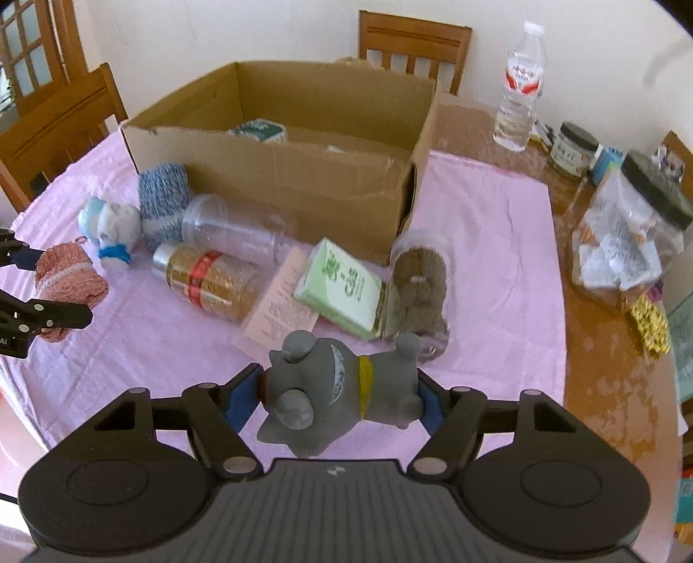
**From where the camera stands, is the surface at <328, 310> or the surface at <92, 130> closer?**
surface at <328, 310>

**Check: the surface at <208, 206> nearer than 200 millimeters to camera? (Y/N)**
N

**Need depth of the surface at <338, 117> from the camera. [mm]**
377

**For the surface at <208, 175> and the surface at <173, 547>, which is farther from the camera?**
surface at <208, 175>

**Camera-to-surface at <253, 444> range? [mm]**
179

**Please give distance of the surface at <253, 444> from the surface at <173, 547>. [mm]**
160

